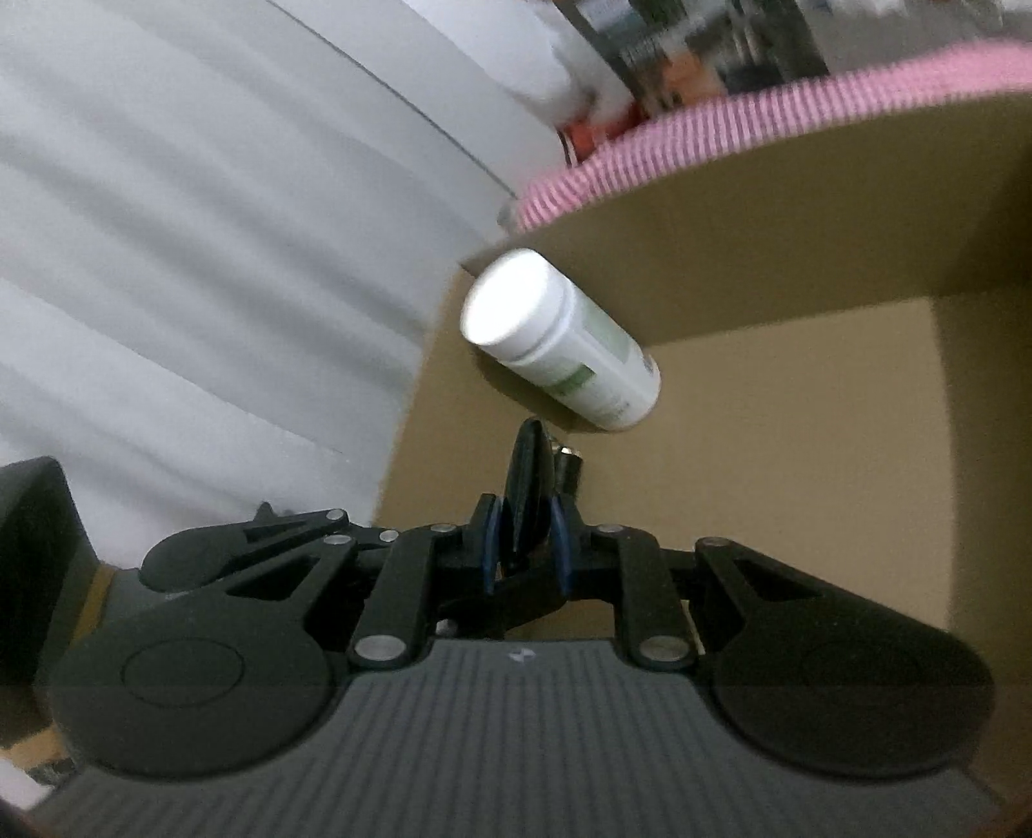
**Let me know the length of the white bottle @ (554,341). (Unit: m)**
0.120

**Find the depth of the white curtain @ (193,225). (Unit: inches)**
31.3

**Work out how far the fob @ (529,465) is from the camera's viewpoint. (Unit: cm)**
14.0

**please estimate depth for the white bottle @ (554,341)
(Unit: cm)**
21.5

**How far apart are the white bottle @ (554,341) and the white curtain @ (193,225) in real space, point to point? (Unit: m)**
0.982

